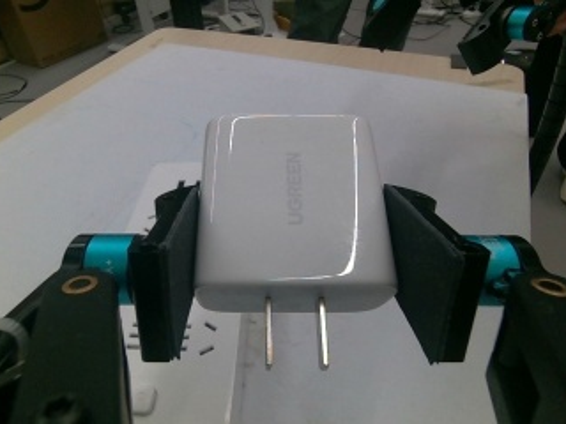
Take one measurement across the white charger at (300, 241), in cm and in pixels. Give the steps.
Real span ≈ 4.6 cm
Endpoints: (198, 241), (388, 241)
Span in pixels = 388 − 198 = 190 px
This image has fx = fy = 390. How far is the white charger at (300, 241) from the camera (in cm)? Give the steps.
Depth = focal length × real span / span in pixels = 390 × 4.6 / 190 = 9.4 cm
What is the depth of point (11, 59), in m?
2.392
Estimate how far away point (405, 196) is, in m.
0.094
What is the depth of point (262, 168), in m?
0.102
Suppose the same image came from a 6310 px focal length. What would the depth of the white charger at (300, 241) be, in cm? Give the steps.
Depth = focal length × real span / span in pixels = 6310 × 4.6 / 190 = 152.8 cm
